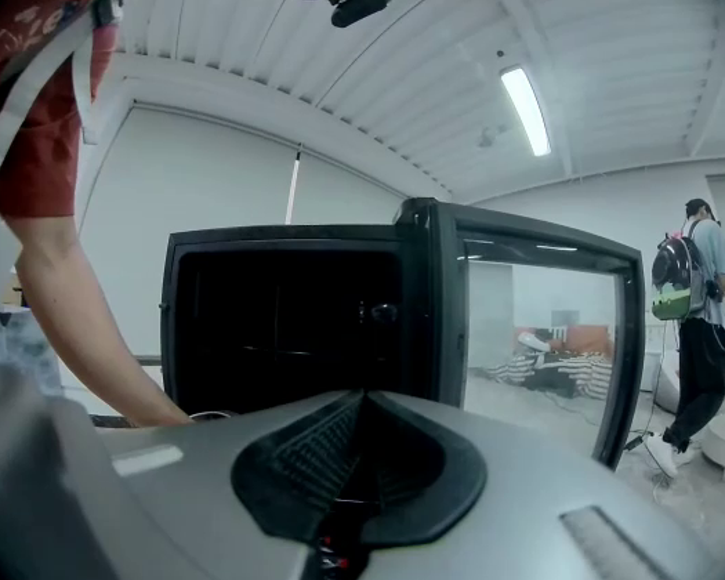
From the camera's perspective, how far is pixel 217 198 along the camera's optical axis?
1471 mm

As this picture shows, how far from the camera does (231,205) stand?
1.55m

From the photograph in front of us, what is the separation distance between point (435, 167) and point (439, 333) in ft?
10.40

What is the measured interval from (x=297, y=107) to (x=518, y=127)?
91.25 inches

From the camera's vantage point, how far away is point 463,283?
16.4 cm

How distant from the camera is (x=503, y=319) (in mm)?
193

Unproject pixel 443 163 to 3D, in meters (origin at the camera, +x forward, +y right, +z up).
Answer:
(2.487, 1.113, 1.741)

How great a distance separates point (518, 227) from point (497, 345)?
0.402 feet

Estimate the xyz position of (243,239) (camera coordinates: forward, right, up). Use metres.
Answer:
(0.242, -0.152, 0.064)

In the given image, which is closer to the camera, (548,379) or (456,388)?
(456,388)

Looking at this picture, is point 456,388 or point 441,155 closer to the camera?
point 456,388

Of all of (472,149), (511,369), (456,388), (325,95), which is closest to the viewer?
(456,388)

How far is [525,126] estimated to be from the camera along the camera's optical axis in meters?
1.25

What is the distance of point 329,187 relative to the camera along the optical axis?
2.15 meters

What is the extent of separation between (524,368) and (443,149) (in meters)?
2.86

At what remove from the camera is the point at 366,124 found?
194.2cm

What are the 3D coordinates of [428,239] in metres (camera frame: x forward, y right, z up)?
(0.171, 0.057, 0.043)

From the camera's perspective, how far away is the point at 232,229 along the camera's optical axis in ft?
0.80

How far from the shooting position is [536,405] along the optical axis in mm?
188

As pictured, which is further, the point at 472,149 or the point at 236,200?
the point at 472,149

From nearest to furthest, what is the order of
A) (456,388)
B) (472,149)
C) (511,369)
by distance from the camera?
1. (456,388)
2. (511,369)
3. (472,149)

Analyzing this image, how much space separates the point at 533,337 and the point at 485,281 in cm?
9.6

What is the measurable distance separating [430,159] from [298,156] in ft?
5.55
